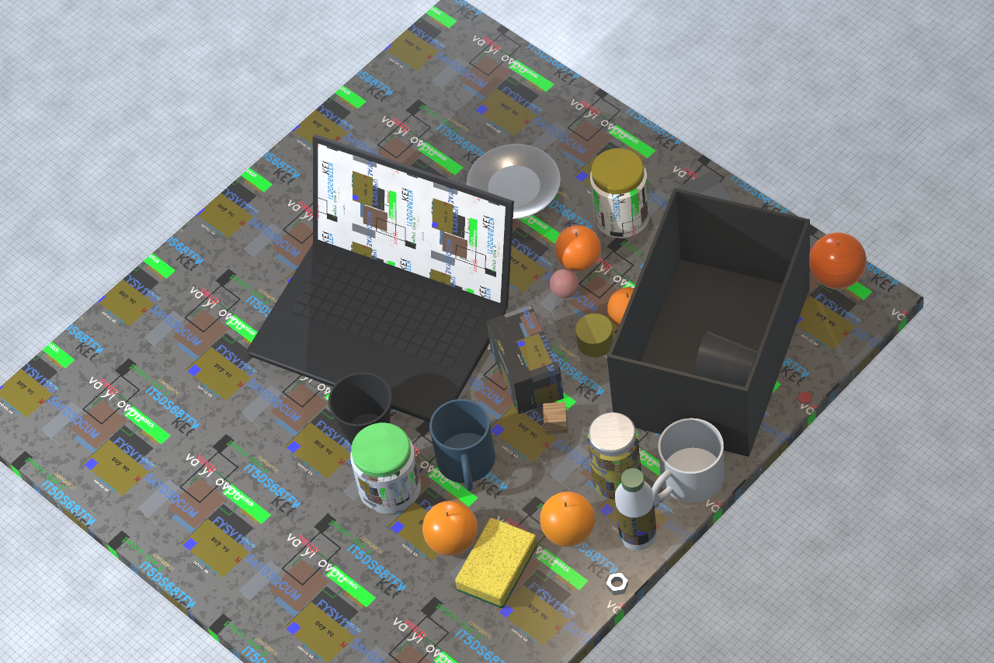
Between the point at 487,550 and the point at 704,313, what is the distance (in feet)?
1.657

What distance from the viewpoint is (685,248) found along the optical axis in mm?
4053

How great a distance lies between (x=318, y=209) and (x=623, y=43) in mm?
1189

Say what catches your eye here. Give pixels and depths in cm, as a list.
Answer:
- sponge (496,563): 379.1 cm
- mug (462,441): 393.7 cm

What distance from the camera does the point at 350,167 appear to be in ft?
13.196

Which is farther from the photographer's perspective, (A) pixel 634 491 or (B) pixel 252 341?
(B) pixel 252 341

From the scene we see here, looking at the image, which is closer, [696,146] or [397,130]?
[397,130]

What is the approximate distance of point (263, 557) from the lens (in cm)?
386.4

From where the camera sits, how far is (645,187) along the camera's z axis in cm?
405.3

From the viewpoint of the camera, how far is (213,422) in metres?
3.998

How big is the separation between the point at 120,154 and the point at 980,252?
1.564m

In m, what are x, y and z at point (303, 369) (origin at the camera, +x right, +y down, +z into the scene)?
(-0.281, 0.055, 4.022)

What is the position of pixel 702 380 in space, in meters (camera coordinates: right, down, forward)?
(0.279, 0.066, 3.761)

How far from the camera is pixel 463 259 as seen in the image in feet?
13.215

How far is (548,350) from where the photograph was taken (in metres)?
3.919

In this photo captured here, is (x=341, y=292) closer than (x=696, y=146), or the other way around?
(x=341, y=292)

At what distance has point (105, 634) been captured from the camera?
14.834 ft

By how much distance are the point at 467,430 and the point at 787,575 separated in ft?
2.552
